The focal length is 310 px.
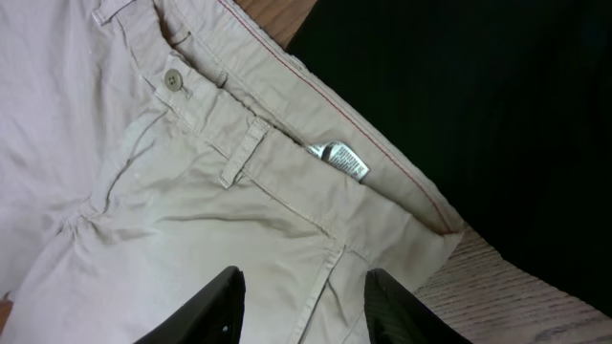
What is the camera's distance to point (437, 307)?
190mm

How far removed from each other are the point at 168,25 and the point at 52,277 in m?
0.277

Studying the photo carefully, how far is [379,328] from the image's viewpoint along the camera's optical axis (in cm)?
8.3

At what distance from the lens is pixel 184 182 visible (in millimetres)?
245

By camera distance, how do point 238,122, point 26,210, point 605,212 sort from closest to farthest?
point 605,212
point 238,122
point 26,210

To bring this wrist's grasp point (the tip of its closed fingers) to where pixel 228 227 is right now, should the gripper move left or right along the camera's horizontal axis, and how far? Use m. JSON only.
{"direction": "left", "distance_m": 0.055}

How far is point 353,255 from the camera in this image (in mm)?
197

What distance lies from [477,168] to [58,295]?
391 millimetres

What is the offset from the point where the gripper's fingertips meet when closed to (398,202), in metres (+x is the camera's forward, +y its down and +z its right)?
(0.093, -0.016, 0.058)

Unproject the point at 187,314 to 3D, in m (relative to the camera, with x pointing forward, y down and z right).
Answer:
(0.064, 0.030, -0.024)

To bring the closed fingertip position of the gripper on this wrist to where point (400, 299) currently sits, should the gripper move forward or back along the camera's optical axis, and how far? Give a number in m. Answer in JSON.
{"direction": "back", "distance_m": 0.024}

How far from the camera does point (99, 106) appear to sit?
0.898 feet

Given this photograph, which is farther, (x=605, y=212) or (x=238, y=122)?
(x=238, y=122)

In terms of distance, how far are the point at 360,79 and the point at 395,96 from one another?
24 millimetres

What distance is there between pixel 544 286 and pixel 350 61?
0.547 ft

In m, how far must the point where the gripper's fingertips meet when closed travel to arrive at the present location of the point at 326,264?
0.115

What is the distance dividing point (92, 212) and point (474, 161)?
316 mm

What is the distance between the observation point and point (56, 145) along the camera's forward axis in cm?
30.1

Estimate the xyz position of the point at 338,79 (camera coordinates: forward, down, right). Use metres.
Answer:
(0.197, -0.058, 0.022)

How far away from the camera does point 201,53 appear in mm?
234

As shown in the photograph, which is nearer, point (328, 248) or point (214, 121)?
point (328, 248)

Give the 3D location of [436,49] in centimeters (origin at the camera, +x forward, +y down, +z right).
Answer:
(16.4, -6.5, 7.1)

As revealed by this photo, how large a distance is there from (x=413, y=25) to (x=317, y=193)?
0.370 ft

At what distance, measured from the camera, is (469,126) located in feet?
0.536

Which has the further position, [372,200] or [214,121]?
[214,121]

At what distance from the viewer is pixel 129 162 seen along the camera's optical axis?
263mm

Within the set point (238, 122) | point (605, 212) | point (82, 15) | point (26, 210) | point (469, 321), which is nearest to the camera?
point (605, 212)
